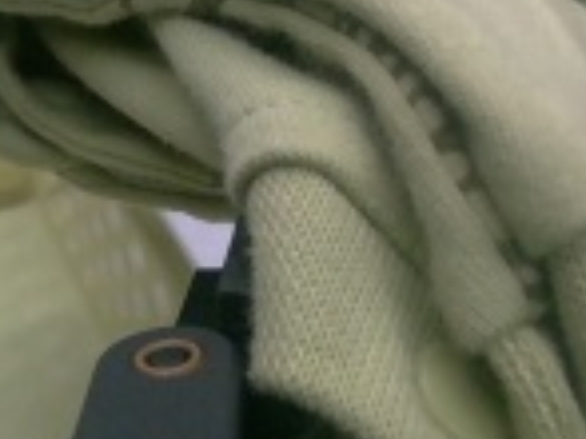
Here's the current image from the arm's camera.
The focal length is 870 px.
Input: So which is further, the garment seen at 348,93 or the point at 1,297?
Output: point at 1,297
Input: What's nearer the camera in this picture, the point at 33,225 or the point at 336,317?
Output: point at 336,317
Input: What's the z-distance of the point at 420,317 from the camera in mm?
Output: 82
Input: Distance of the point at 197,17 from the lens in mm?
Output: 97
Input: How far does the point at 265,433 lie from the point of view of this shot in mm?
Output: 80
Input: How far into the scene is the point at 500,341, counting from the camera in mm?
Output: 78
